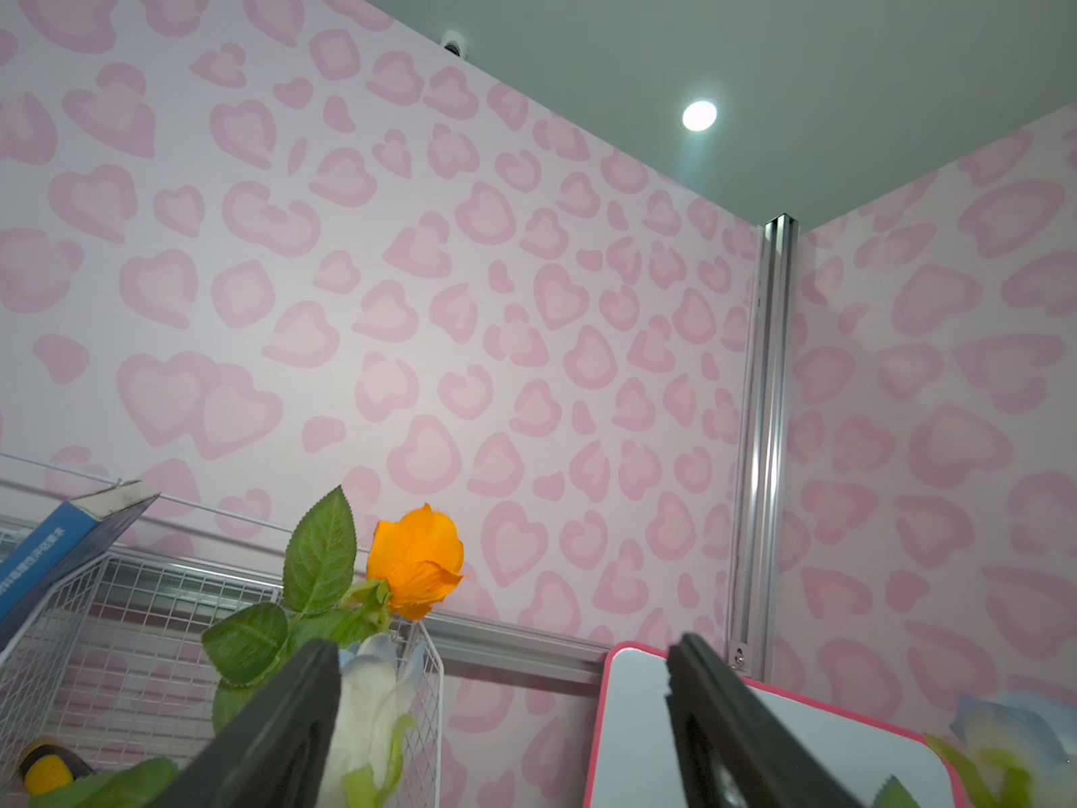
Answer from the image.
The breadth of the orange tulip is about 0.051 metres.
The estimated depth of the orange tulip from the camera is 0.277 metres.
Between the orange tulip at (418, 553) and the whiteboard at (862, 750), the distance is 0.407 metres.
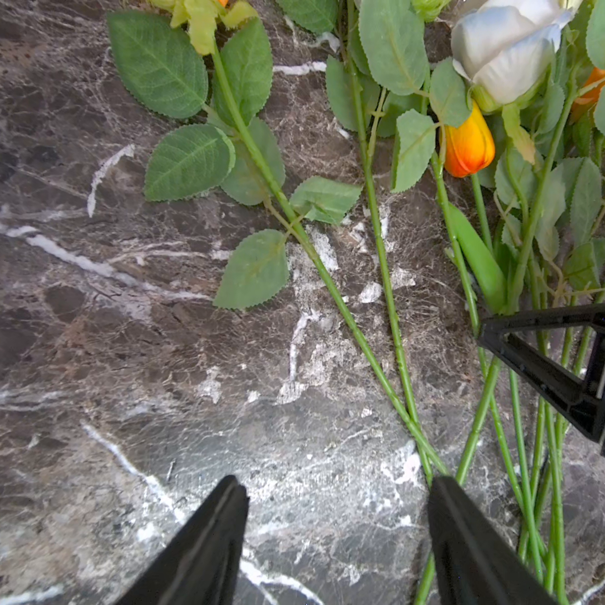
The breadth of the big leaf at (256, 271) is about 0.035 metres.
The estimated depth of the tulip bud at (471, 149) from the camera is 0.218 metres.
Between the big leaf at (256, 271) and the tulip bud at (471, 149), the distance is 0.155 metres.
